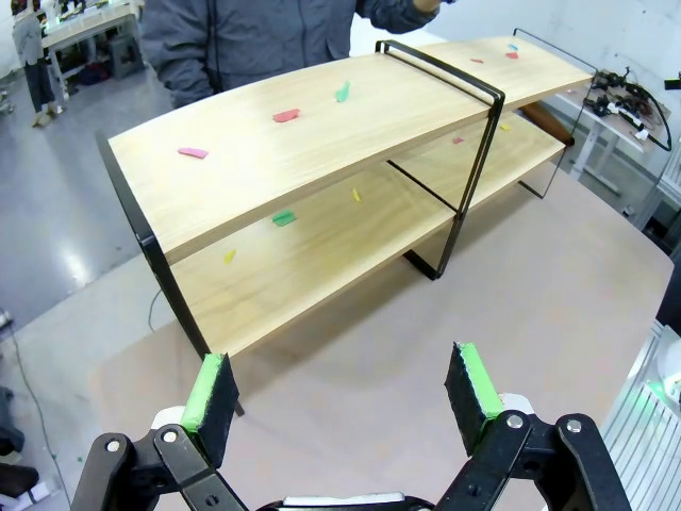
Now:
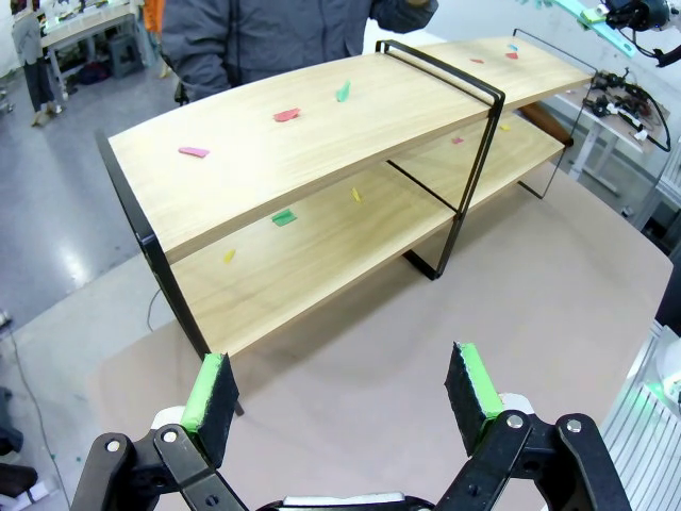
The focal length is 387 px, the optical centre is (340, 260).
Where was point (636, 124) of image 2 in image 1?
[637, 123]
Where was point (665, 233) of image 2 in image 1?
[666, 233]
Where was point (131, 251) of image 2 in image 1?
[132, 252]
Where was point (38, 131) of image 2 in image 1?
[39, 132]
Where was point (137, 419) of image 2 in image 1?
[138, 420]
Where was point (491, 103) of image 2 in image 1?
[490, 103]
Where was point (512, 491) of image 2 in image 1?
[512, 491]
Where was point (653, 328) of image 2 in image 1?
[654, 328]
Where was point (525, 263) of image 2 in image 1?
[525, 263]
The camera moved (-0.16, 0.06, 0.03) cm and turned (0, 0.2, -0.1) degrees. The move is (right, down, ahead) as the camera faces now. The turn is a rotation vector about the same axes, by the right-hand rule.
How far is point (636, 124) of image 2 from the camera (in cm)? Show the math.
Same point in image 1: (637, 123)
Lens distortion: too large to triangulate
Estimated depth ≈ 142.0 cm
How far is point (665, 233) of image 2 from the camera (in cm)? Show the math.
Same point in image 1: (666, 233)
Lens distortion: too large to triangulate
Estimated depth ≈ 154.2 cm
